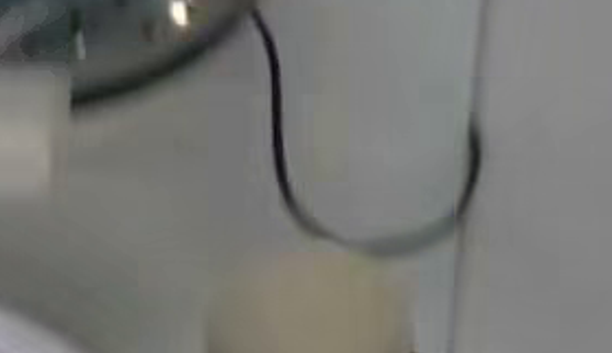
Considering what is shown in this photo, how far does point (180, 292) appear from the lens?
0.463 m

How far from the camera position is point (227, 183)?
19.15 inches

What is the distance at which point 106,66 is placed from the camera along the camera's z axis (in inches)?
11.74

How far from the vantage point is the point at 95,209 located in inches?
17.77

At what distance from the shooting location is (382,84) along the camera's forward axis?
1.779ft

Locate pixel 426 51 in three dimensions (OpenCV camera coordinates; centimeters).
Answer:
(9.1, -9.5, 56.0)

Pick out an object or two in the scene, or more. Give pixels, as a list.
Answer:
- bun (310, 334)
- black power cord (279, 126)

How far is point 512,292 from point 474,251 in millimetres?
44

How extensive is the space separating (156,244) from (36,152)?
21.2 centimetres

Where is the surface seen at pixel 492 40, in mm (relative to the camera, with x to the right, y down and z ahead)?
(146, -106, 580)

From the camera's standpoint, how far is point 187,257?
1.536 ft

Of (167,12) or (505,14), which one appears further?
(505,14)

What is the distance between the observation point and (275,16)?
520 mm

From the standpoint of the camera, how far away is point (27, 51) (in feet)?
1.023

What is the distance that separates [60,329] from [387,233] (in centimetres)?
23.4

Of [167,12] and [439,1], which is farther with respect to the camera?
[439,1]

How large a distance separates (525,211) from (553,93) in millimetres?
103

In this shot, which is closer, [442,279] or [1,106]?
[1,106]
